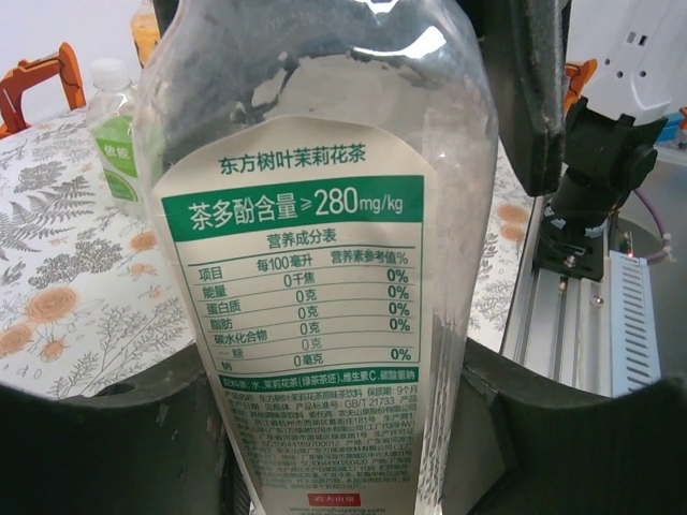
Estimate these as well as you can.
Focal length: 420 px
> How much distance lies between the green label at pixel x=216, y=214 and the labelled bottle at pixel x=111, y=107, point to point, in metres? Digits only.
0.41
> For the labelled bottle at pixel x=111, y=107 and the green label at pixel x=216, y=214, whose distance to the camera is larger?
labelled bottle
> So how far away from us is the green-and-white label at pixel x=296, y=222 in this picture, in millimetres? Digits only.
63
